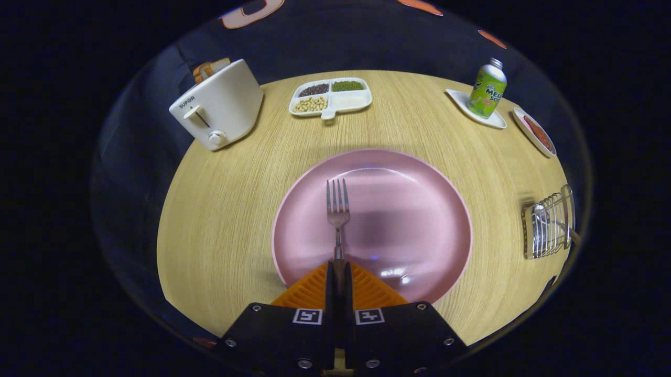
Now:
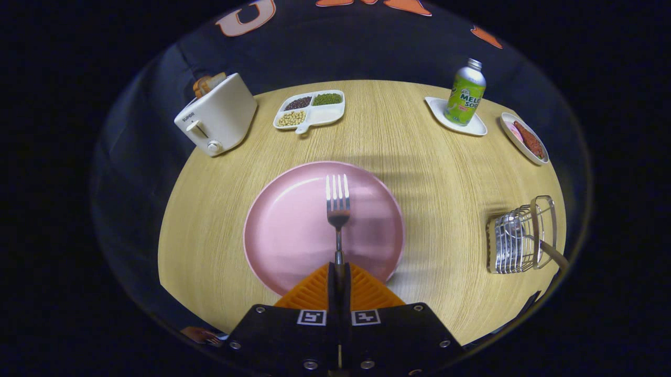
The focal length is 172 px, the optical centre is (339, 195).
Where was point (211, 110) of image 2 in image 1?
[215, 94]
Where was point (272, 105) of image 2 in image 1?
[282, 93]
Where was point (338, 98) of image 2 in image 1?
[360, 85]
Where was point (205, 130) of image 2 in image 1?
[207, 117]
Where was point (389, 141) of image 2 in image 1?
[425, 130]
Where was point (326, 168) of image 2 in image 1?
[369, 156]
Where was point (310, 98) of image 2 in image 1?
[327, 85]
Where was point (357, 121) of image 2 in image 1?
[387, 109]
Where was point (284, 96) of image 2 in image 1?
[294, 84]
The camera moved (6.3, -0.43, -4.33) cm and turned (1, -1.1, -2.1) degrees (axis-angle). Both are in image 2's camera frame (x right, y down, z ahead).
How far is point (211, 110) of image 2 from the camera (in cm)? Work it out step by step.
Match in image 1: (215, 94)
Lens distortion: too large to triangulate
Depth by eye ≈ 22.0 cm
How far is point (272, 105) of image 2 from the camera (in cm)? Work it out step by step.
Match in image 1: (282, 93)
Lens distortion: too large to triangulate
Depth by eye ≈ 42.2 cm
